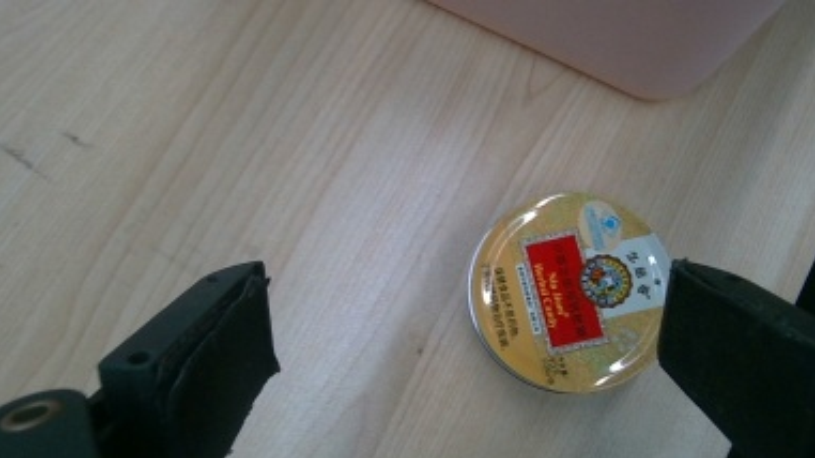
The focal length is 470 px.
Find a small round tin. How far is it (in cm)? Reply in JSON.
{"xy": [567, 292], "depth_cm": 15.9}
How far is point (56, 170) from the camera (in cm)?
20.7
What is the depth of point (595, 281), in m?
0.159
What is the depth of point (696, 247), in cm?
18.3
